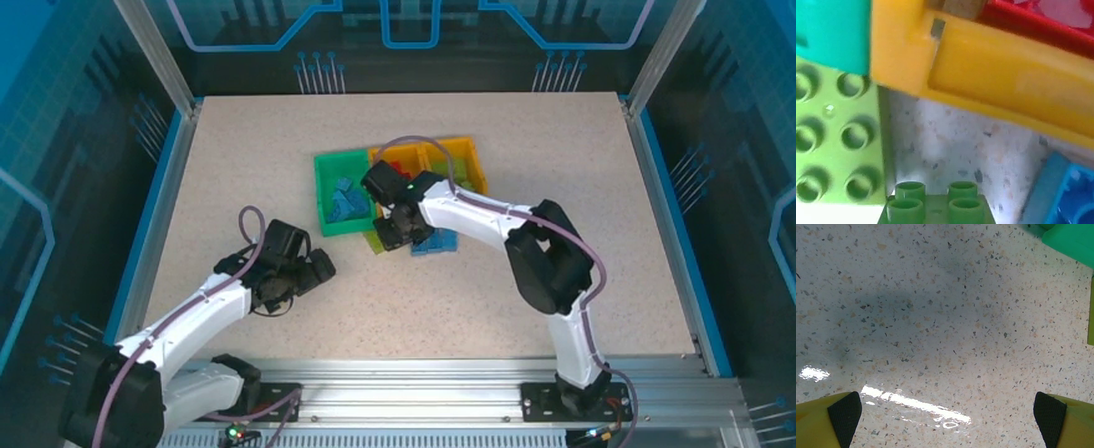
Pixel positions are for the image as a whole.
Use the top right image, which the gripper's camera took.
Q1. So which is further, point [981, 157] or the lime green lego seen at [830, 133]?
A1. Looks like point [981, 157].

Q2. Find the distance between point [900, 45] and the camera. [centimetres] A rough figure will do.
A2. Close to 8 centimetres.

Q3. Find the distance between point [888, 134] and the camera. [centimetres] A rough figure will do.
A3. I'd say 12 centimetres.

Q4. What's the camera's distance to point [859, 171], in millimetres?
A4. It's 109 millimetres away.

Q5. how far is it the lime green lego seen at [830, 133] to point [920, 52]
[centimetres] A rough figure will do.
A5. Best guess: 5 centimetres.

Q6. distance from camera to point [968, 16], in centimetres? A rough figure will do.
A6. Depth: 12 centimetres.

